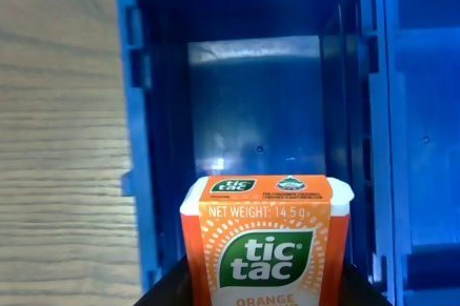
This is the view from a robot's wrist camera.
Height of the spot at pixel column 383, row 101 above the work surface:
8.5 cm
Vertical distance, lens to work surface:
21.2 cm
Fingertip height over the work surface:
11.7 cm
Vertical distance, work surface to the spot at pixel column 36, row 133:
0.0 cm
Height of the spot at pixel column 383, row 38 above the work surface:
8.5 cm
